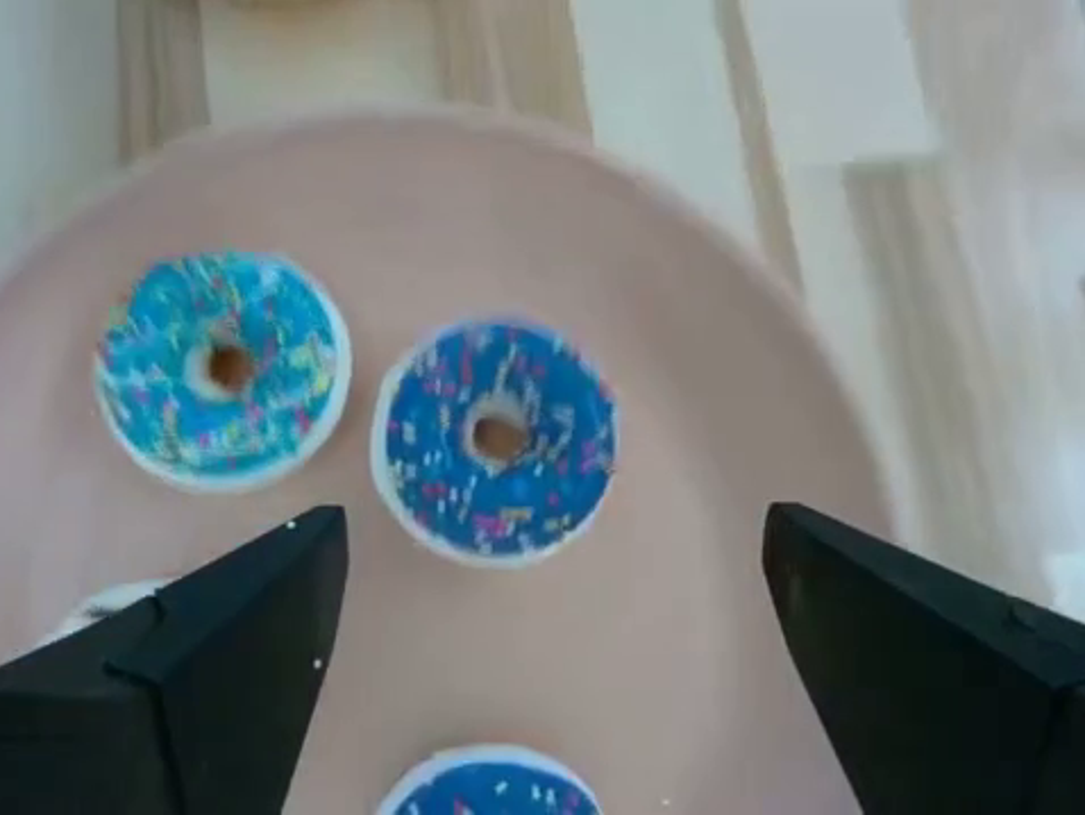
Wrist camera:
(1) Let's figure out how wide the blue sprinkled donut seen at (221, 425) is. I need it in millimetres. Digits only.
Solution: 42
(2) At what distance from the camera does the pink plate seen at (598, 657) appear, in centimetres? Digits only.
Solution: 14.0
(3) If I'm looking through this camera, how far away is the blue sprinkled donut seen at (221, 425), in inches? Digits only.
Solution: 4.9
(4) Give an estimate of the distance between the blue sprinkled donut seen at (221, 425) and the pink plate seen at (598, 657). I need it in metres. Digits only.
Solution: 0.081
